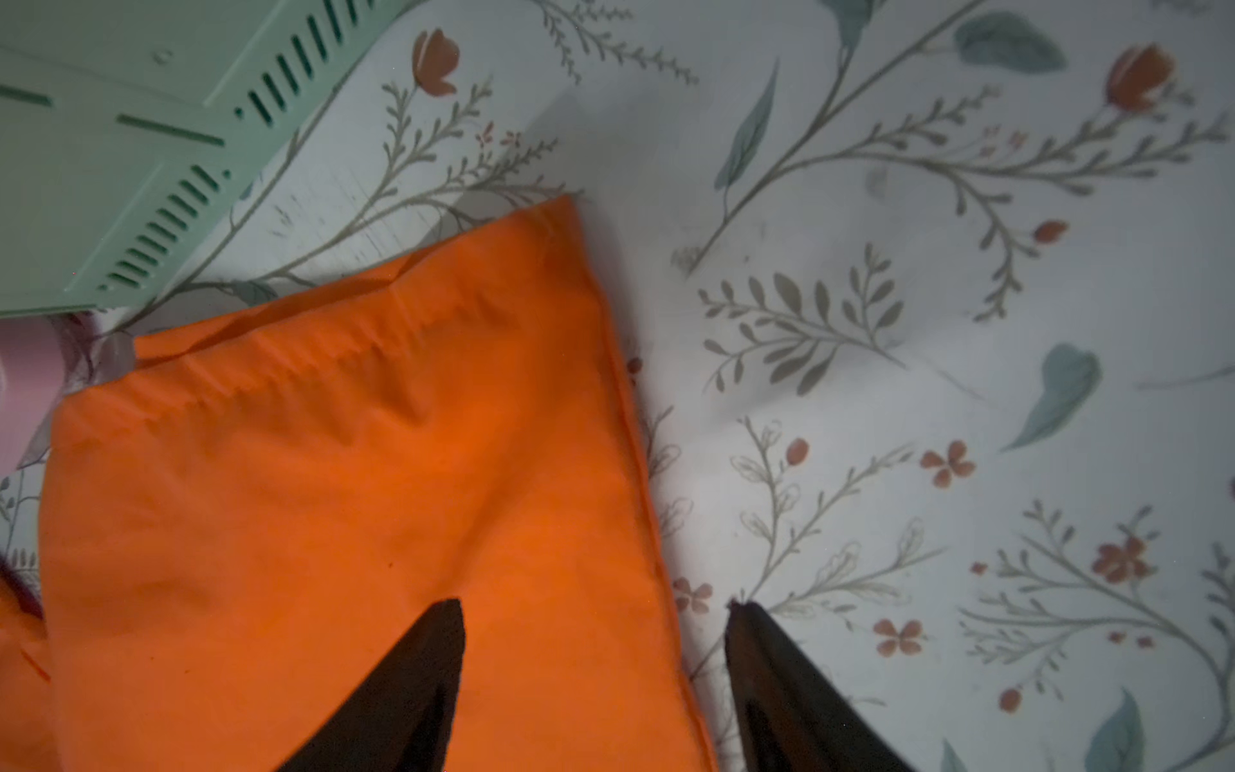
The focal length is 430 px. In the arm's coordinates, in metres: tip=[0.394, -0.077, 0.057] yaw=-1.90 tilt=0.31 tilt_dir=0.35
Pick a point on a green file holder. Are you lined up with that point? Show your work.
Green file holder: pixel (100, 166)
Where the gripper would land: (631, 517)
Gap right in the image ≈ -0.125 m
Gap up in the image ≈ 0.094 m
Image right, in the arm's axes = (cos(yaw), sin(yaw)) = (cos(-1.90), sin(-1.90)) = (-0.323, -0.946)
Image up, in the arm's axes = (-sin(yaw), cos(yaw)) = (0.946, -0.323)
Move = gap right × image right + gap up × image up = -0.125 × (-0.323, -0.946) + 0.094 × (0.946, -0.323) = (0.129, 0.088) m
New position = tip + move = (0.394, -0.077) + (0.129, 0.088) = (0.523, 0.011) m
Length of the move = √(0.129² + 0.088²) = 0.156 m
Lined up (within 0.02 m)? 0.156 ≥ 0.02, so no
